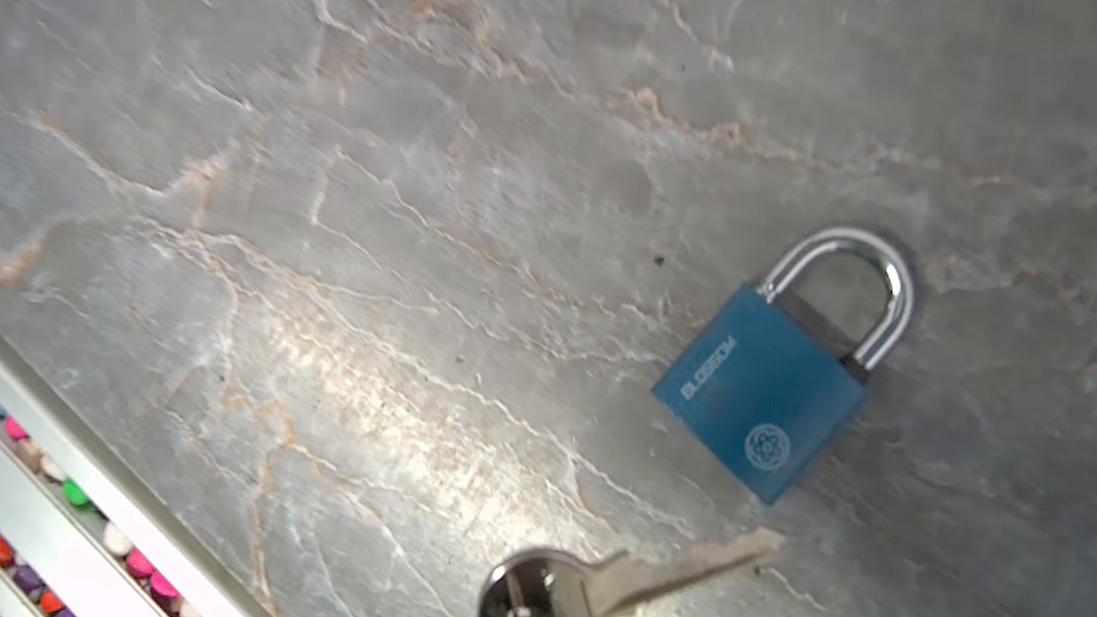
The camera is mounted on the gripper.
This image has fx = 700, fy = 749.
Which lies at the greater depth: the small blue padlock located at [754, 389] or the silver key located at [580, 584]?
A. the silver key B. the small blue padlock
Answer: B. the small blue padlock
